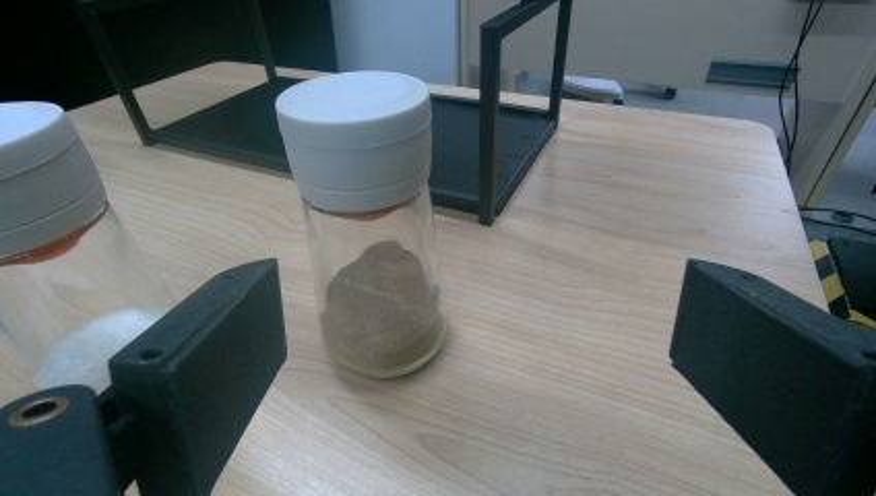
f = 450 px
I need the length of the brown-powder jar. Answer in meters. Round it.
Looks like 0.14 metres.
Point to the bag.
I don't see the bag anywhere in the frame.
